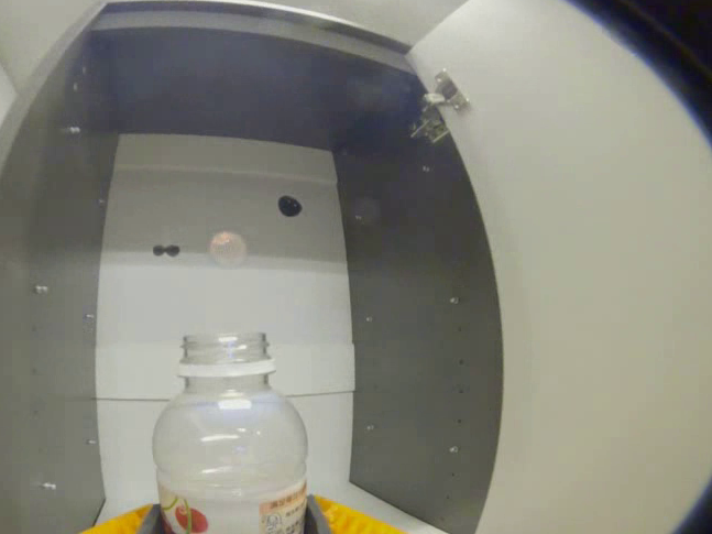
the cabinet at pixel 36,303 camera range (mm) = 169
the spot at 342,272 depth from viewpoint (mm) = 565
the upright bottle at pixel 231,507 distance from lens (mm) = 81
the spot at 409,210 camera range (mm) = 437
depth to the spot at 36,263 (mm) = 170
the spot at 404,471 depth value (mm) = 368
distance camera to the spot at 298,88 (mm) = 419
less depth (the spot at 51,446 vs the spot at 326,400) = spot at 51,446
